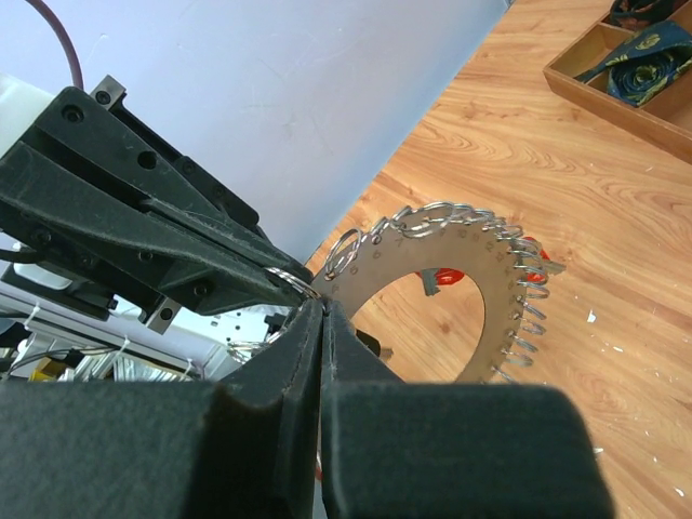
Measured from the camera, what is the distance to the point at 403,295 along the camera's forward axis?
0.634 m

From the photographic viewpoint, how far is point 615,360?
1.356 feet

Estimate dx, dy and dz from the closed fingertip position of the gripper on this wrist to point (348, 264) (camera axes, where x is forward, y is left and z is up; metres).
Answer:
(0.010, -0.009, 0.017)

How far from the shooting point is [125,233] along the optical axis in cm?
15.6

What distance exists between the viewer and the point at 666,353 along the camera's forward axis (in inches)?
15.35

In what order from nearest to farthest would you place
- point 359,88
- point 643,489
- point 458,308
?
point 643,489 → point 458,308 → point 359,88

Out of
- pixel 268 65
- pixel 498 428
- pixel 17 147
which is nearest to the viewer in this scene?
pixel 498 428

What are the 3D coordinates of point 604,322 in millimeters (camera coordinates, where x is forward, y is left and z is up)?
(436, -275, -69)

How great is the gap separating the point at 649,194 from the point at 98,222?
54.0 centimetres

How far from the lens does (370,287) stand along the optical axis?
0.168 m

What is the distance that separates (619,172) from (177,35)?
25.35 inches

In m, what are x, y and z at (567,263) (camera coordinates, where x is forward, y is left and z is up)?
(0.493, -0.264, -0.008)

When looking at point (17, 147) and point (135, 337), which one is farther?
point (135, 337)

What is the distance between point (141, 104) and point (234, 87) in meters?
0.149

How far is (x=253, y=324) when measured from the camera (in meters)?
0.538

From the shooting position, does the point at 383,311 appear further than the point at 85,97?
Yes

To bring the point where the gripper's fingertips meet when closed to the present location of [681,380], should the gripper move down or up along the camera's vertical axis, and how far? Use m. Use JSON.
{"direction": "down", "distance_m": 0.091}

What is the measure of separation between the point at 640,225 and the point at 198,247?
0.489 m

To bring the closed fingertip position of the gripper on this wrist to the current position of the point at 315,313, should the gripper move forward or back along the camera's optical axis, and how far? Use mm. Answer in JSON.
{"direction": "back", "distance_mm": 19}

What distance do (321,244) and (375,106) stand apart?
0.963ft

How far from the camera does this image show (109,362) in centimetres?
120.9

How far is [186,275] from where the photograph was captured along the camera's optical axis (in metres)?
0.180

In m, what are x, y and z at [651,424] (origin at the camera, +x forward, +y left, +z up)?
(0.373, -0.277, -0.150)

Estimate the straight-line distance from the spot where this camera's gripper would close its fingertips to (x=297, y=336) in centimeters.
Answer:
4.2

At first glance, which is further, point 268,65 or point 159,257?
point 268,65

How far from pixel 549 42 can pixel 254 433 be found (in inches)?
32.30

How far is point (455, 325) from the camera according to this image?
551 mm
